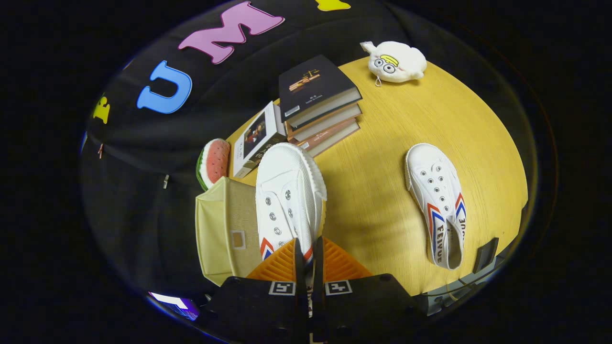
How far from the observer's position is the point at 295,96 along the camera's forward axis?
309 mm

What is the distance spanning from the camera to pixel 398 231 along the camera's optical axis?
9.34 inches

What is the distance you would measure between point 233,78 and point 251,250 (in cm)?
75.9

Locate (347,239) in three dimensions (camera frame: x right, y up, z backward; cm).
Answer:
(7.6, -14.0, -28.7)

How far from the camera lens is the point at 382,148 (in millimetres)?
301

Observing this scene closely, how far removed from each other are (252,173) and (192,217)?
86.2 cm

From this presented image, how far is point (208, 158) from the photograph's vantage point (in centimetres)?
54.2

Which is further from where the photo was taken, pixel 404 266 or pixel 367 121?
pixel 367 121

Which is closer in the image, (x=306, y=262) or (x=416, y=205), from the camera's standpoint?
(x=306, y=262)

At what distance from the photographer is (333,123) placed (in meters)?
0.320

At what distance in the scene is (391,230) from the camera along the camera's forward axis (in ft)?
0.805

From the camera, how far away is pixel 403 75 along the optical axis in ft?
0.846

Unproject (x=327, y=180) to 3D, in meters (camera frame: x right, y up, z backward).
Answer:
(0.039, -0.006, -0.354)

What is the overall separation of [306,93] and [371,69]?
0.733 feet

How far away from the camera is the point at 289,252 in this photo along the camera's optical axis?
11.0cm

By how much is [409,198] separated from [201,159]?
725 millimetres

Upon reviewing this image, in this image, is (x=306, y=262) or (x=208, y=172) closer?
(x=306, y=262)

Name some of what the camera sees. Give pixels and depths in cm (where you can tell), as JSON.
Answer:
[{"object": "yellow wooden table", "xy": [382, 191], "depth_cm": 27.8}, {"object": "beige fabric storage box", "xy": [224, 229]}, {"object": "watermelon-slice toy", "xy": [213, 162], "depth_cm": 54.7}, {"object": "white canvas shoe", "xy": [287, 191], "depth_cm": 14.6}, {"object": "white plush toy", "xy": [397, 62]}]
